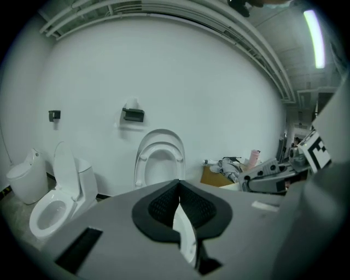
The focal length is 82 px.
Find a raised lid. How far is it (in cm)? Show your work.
Position in the image: (160, 155)
Edge pixels: (135, 159), (184, 158)
Apparent size = sqrt((184 - 135)^2 + (159 - 158)^2) = 49 px
Physical size: about 33.1 cm
Distance = focal length * physical size / apparent size = 82 * 33.1 / 49 = 55.4 cm
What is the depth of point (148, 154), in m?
0.520
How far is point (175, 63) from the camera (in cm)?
68.9
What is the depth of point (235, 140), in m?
1.000
